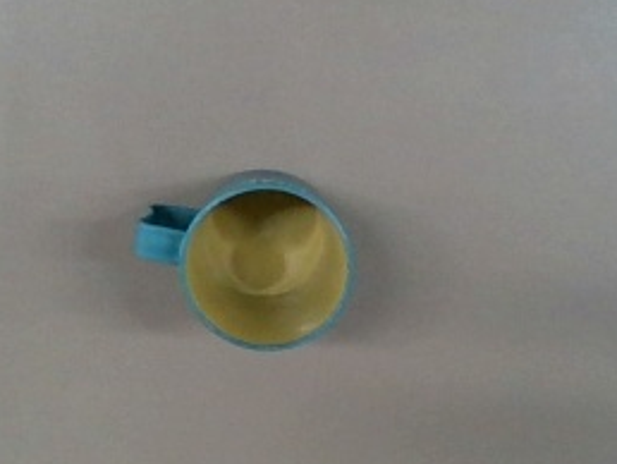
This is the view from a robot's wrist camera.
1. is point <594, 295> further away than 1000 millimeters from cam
no
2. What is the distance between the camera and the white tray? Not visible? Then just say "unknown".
unknown
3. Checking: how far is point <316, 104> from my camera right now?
521 millimeters
